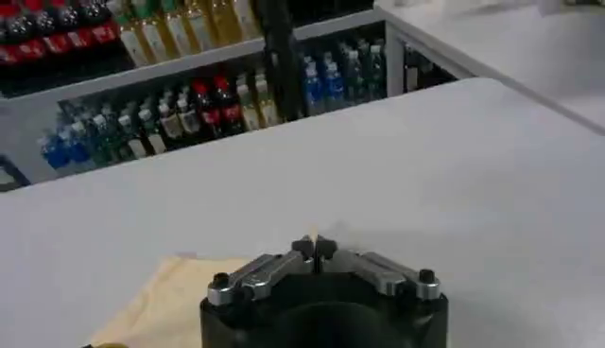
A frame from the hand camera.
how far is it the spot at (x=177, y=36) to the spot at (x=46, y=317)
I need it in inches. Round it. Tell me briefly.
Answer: The distance is about 38 inches.
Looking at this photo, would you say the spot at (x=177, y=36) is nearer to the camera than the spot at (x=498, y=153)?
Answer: nope
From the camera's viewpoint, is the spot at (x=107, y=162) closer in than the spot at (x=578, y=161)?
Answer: nope
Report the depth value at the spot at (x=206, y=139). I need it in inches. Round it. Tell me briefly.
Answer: Approximately 47 inches.
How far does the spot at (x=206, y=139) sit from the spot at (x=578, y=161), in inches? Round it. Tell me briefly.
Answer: Best guess: 44 inches.
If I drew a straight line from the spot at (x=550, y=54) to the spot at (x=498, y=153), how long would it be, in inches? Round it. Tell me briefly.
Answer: 10 inches or so.
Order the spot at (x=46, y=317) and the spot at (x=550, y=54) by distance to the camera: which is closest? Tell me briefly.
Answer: That would be the spot at (x=46, y=317).
